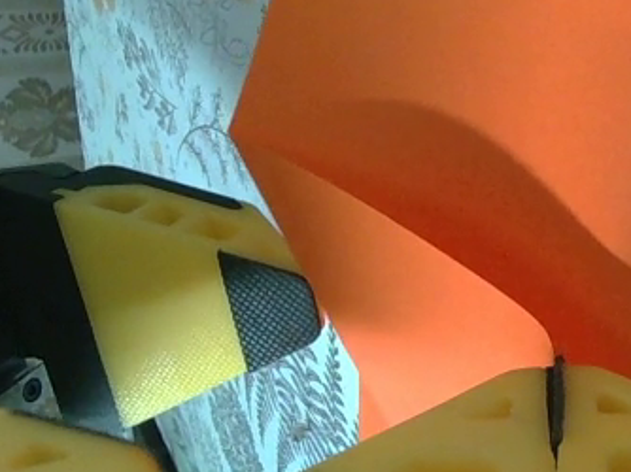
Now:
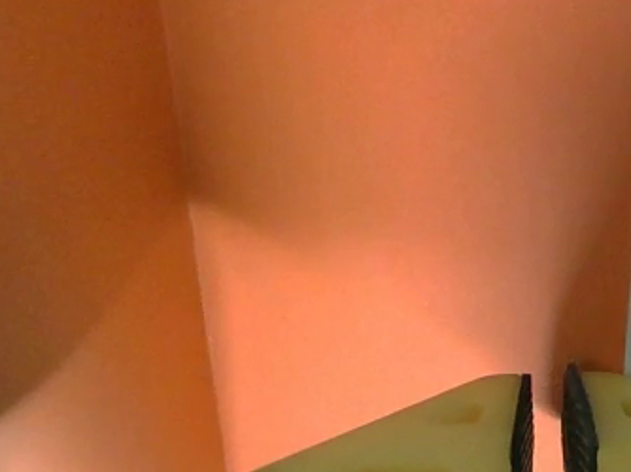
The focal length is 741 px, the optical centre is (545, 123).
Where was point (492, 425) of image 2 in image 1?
on the gripper
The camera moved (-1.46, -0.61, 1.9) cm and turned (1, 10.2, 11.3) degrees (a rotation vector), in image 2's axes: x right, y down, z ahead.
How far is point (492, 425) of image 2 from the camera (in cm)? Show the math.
In image 1: it moves with the camera, so can't triangulate
Depth by eye ~ 7.4 cm
